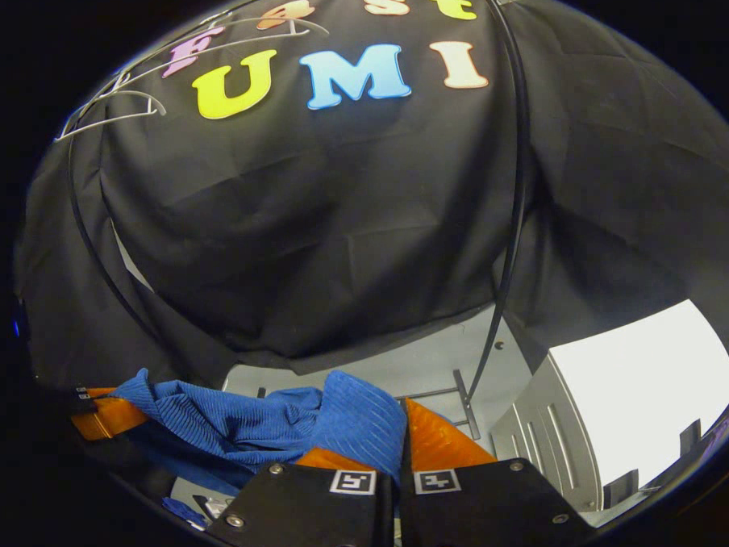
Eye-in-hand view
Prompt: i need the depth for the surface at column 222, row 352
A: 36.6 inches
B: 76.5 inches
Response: A: 36.6 inches

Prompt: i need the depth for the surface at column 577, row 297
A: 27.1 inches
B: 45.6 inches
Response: A: 27.1 inches

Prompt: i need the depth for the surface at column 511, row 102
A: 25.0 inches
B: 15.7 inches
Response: A: 25.0 inches

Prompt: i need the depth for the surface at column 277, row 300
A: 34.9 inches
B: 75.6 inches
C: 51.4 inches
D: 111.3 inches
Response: A: 34.9 inches

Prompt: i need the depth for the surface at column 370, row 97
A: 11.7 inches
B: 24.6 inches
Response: B: 24.6 inches

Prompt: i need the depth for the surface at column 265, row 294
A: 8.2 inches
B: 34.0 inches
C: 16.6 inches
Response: B: 34.0 inches

